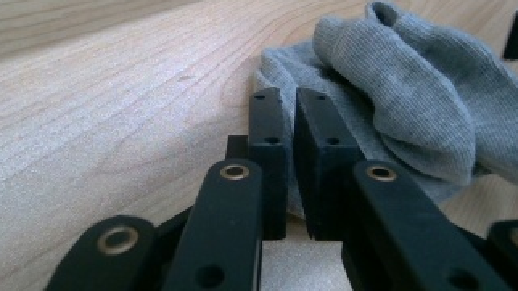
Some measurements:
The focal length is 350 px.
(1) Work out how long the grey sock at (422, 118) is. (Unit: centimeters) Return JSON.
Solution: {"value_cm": 6}
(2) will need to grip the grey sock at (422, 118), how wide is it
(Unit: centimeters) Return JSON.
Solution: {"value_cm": 2}
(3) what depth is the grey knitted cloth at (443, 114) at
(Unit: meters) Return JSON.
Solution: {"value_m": 0.09}
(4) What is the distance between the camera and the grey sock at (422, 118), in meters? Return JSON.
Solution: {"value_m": 0.09}
